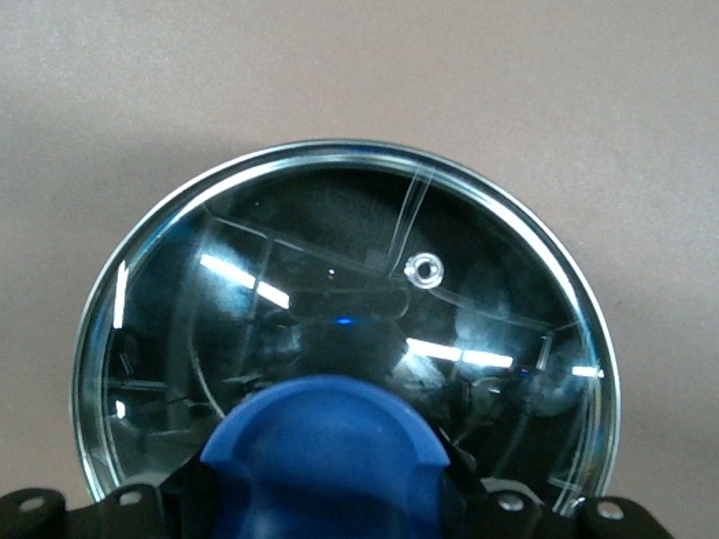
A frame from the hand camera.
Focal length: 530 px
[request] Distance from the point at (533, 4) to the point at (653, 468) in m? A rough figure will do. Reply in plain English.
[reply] Around 0.23 meters.
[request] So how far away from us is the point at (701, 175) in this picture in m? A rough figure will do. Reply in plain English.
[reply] Roughly 0.24 meters from the viewpoint.
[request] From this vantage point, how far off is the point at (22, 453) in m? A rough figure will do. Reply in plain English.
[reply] The point at (22, 453) sits about 0.27 meters away.
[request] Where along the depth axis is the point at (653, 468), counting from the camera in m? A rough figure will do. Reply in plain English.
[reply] About 0.26 meters.
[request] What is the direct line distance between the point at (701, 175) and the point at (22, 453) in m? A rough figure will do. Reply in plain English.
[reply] About 0.35 meters apart.
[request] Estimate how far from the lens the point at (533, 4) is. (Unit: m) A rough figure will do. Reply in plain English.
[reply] Roughly 0.23 meters.
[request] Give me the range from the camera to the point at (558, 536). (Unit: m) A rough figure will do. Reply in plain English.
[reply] Around 0.10 meters.
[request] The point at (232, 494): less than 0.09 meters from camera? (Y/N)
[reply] N.
